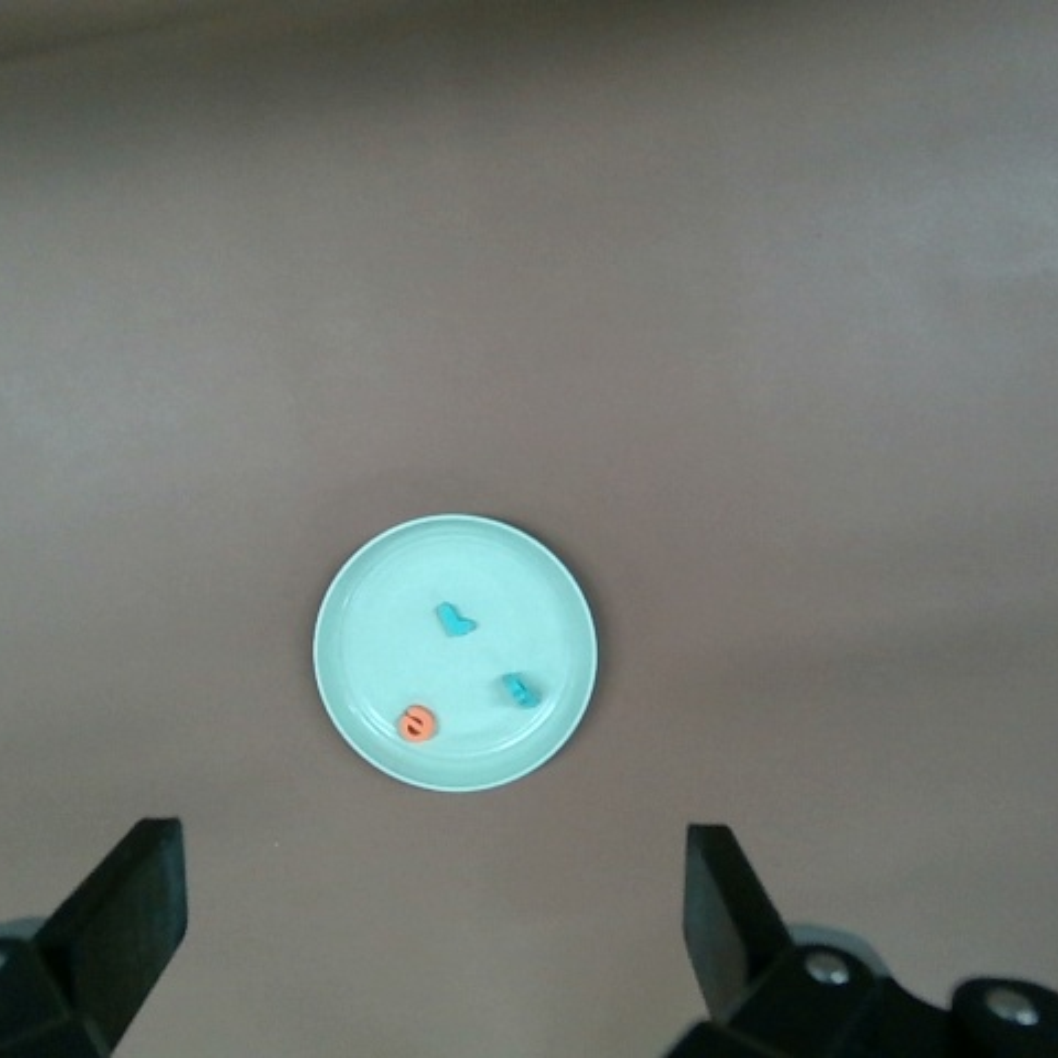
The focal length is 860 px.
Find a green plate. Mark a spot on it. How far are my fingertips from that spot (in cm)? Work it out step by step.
Where the fingertips would meet: pixel (443, 843), depth ≈ 16.4 cm
Green plate: pixel (393, 649), depth ≈ 61.7 cm
Ahead = object depth - fingertip depth = 61.7 - 16.4 = 45.3 cm
Right of the fingertips ≈ -6.6 cm
Down from the fingertips ≈ 2.5 cm
Straight-line distance = √(ahead² + right² + down²) = √(45.3² + (-6.6)² + 2.5²) = 45.8 cm
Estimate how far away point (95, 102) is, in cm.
58.1
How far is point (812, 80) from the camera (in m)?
0.564
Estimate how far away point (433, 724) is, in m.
0.622
